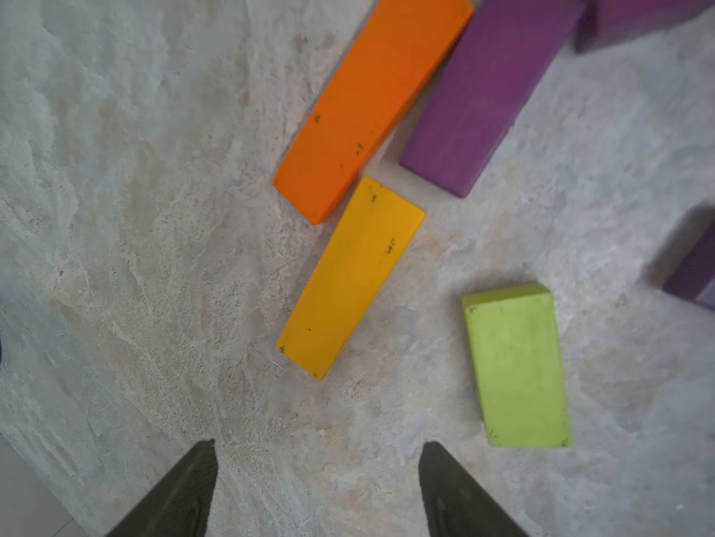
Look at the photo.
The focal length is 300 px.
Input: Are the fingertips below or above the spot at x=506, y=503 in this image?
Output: In the image, the fingertips are above the spot at x=506, y=503.
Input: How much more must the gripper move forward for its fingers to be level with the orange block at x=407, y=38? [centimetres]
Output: That'd be 6.9 cm.
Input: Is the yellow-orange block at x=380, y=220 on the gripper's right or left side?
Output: The yellow-orange block at x=380, y=220? right.
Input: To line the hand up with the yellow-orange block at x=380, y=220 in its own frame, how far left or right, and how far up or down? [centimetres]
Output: Shift 2.5 cm right and 5.4 cm up.
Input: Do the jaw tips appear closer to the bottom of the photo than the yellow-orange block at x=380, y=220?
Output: Yes.
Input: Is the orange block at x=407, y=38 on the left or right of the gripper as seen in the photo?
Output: Right, that's it.
